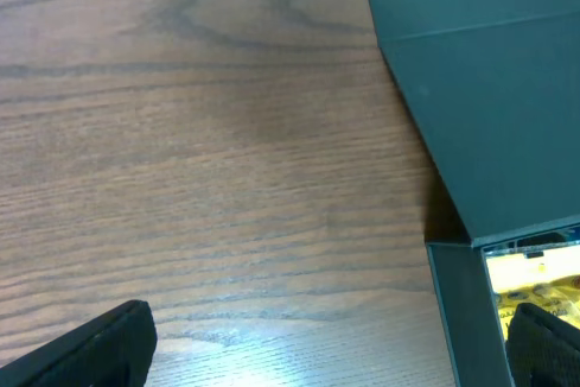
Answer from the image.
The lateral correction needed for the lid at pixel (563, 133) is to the right.
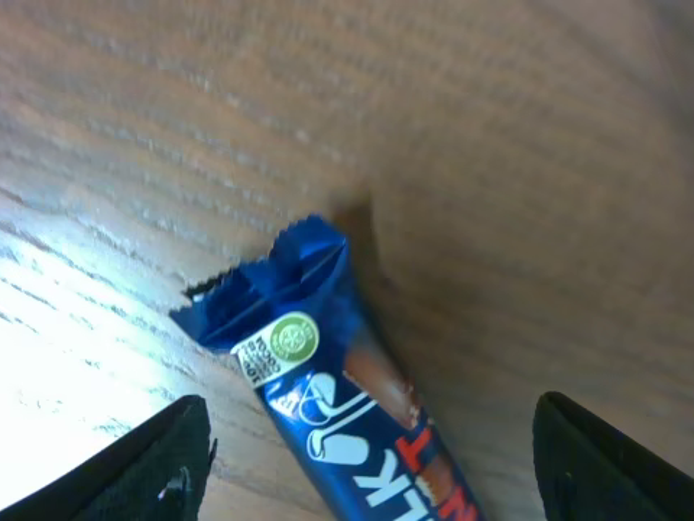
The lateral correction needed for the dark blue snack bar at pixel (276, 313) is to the left.
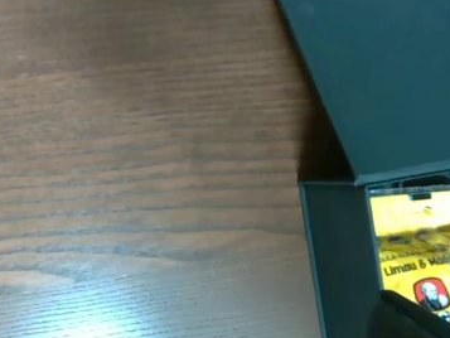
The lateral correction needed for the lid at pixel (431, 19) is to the right.
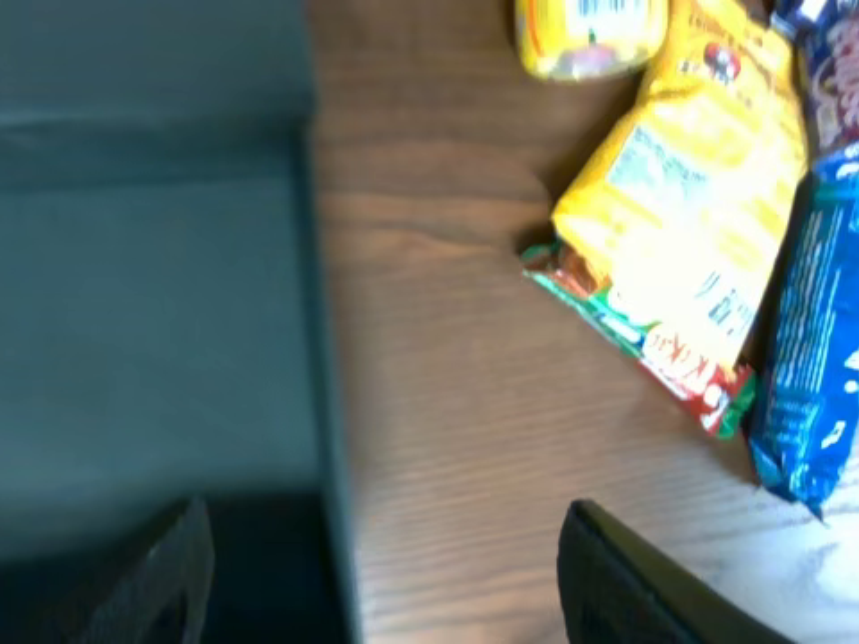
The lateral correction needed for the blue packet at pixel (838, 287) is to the right.
